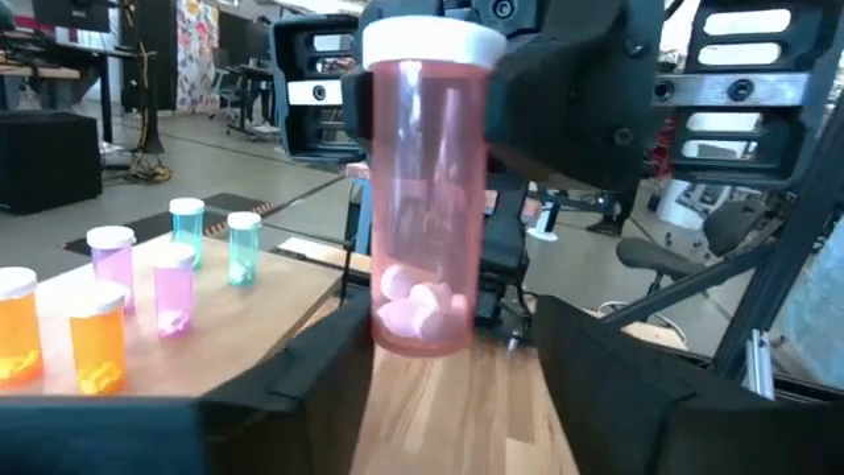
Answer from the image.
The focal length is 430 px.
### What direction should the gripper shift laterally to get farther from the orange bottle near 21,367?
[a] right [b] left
a

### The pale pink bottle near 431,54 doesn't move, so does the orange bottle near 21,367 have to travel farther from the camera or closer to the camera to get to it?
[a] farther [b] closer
b

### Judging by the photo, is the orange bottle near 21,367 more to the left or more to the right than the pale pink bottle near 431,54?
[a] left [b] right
a

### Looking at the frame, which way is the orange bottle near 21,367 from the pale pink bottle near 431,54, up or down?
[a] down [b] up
a

